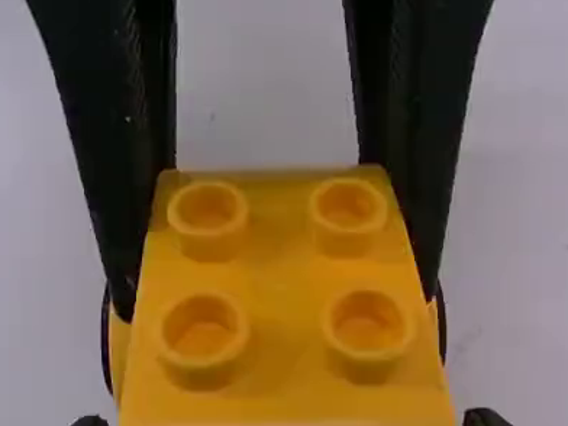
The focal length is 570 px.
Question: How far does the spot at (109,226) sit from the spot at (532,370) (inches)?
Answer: 4 inches

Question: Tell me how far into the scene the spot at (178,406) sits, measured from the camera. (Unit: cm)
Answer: 6 centimetres

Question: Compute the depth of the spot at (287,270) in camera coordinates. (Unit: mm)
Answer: 73 millimetres

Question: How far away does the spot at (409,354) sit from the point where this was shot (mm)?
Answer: 65 millimetres

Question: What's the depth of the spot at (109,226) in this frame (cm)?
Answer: 8 centimetres

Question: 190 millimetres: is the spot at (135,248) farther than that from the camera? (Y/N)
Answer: N

